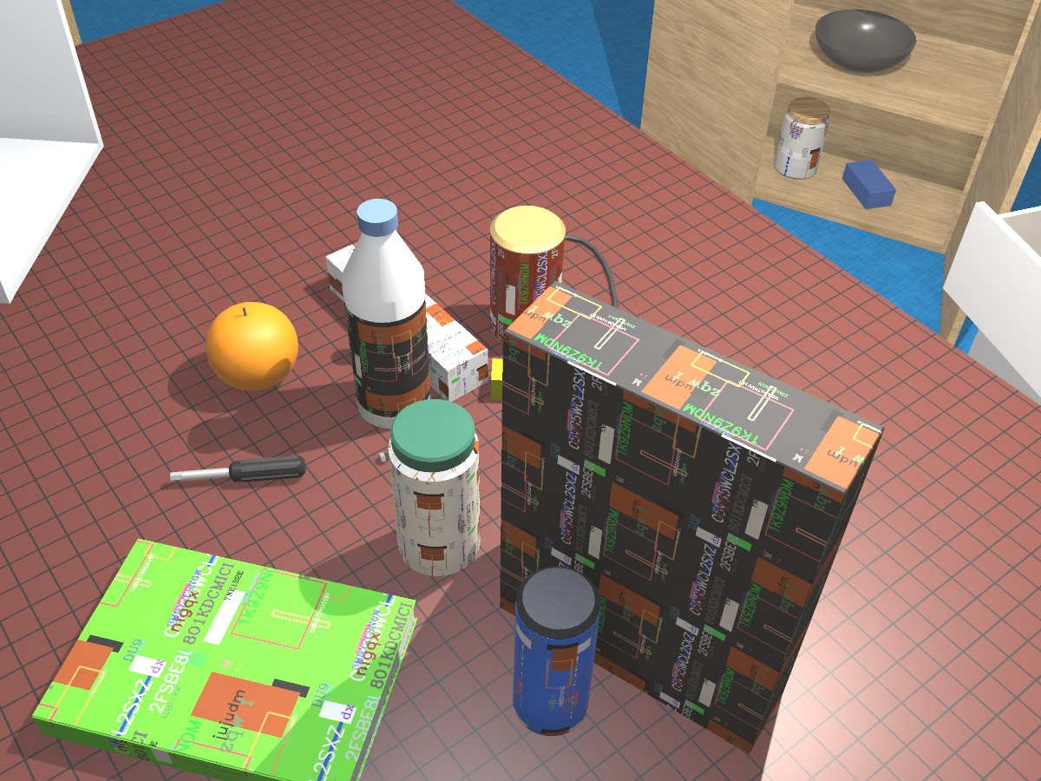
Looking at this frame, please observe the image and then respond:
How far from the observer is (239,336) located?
93.9 cm

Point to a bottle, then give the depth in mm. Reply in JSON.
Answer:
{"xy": [385, 318], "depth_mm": 869}

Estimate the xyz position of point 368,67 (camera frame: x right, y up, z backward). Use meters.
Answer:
(-0.189, 0.402, -1.379)

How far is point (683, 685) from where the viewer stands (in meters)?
0.76

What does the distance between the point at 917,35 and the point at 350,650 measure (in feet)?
5.91

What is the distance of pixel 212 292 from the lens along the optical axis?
42.53 inches

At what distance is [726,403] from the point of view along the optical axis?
1.957 ft

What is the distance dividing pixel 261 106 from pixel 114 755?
0.81 m

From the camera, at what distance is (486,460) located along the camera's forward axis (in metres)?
0.94

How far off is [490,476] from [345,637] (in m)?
0.20

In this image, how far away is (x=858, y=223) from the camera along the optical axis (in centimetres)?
216.1

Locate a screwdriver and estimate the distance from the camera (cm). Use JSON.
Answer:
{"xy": [251, 469], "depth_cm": 90.5}

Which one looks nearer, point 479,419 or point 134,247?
point 479,419

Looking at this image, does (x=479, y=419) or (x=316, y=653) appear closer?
(x=316, y=653)

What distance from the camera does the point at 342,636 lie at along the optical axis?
0.79m

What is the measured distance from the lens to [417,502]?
0.79m

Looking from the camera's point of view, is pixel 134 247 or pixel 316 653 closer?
pixel 316 653

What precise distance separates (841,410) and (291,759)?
41.7 centimetres

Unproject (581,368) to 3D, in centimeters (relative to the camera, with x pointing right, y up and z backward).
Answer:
(3.4, 1.2, -61.3)
